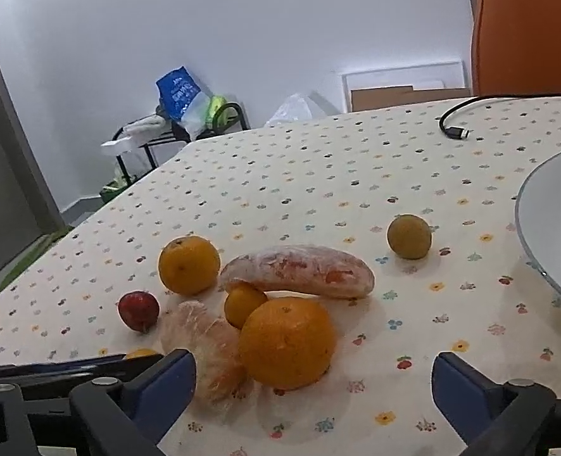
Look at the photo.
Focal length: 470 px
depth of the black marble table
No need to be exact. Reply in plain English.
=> This photo doesn't show any black marble table.
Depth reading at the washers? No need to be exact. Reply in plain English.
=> I'd need a view that shows the washers, and this one doesn't.
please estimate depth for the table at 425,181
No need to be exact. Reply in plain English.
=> Somewhere near 34 centimeters.
